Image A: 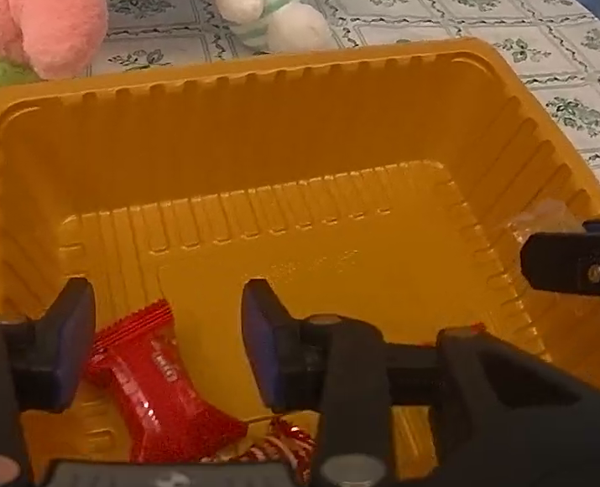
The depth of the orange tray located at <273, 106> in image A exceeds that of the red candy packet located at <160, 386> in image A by 77 mm.
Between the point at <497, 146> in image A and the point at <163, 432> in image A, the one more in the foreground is the point at <163, 432> in image A.
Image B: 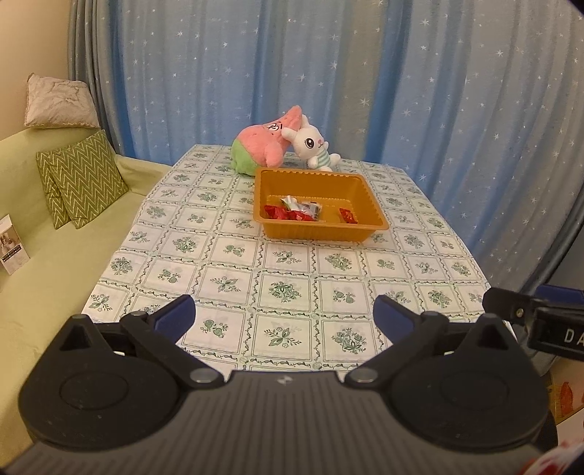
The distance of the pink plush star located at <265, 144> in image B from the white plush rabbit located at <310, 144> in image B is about 128 mm.
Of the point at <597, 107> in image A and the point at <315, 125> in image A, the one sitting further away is the point at <597, 107> in image A.
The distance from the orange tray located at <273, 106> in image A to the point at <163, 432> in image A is 161 mm.
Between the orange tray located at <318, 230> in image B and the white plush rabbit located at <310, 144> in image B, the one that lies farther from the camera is the white plush rabbit.
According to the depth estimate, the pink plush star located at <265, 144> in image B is 692 mm from the camera.
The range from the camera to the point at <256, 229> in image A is 307 mm.
